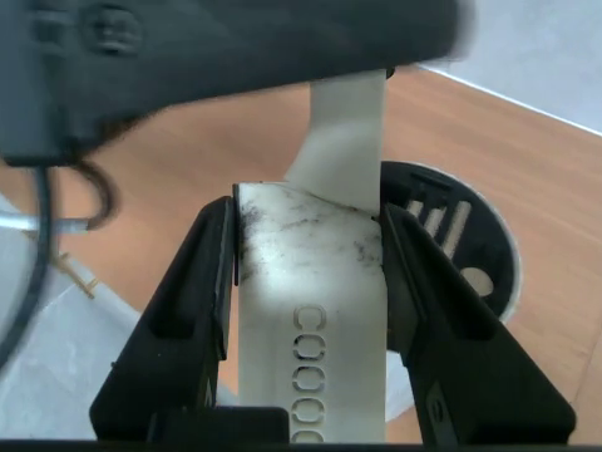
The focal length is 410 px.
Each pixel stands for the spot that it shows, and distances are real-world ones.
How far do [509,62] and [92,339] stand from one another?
1288 mm

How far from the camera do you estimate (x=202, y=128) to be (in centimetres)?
61.3

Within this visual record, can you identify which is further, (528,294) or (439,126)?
(439,126)

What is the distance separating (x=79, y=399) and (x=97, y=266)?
35.35 inches

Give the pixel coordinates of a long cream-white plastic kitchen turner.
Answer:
(345, 126)

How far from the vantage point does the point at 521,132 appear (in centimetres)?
61.2

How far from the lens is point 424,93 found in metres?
0.673

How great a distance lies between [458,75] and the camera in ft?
2.209

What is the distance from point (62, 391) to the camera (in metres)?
1.145

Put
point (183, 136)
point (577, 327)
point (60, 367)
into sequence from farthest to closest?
point (60, 367) > point (183, 136) > point (577, 327)

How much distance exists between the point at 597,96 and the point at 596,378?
37.8 cm

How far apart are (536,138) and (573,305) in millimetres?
268

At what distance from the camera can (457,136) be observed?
0.608m

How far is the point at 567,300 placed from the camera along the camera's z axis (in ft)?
1.464

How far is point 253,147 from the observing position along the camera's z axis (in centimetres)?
58.5

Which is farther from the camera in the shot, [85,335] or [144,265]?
[85,335]

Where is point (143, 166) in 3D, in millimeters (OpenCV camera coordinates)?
(-221, -84, 561)

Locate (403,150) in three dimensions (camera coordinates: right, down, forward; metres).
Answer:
(0.143, -0.107, 0.587)
